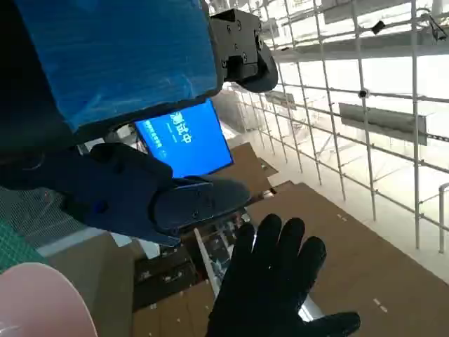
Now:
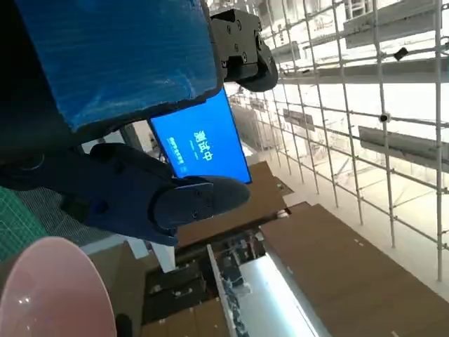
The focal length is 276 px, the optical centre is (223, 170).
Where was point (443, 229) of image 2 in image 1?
[420, 199]
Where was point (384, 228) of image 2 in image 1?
[366, 202]
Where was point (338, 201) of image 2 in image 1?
[321, 179]
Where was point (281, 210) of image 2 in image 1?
[266, 190]
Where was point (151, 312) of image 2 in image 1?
[140, 298]
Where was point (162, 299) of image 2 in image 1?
[151, 285]
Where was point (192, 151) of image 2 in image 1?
[170, 134]
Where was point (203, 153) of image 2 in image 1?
[181, 135]
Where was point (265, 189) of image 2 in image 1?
[249, 171]
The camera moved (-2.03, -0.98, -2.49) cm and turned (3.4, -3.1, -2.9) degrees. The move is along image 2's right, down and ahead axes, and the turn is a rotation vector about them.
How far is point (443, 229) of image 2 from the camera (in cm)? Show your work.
In image 1: (420, 199)
Lens distortion: small
Without the rotation = (420, 199) rotated by (-3.4, 3.1, 2.9) degrees = (443, 228)
Parallax in y = 228 − 229 = -1 px, too small to triangulate
Estimated depth ≈ 286.9 cm
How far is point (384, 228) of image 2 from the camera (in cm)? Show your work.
In image 1: (366, 202)
Lens distortion: small
Without the rotation = (366, 202) rotated by (-3.4, 3.1, 2.9) degrees = (385, 228)
Parallax in x = 385 − 384 = 1 px, too small to triangulate
Estimated depth ≈ 352.0 cm
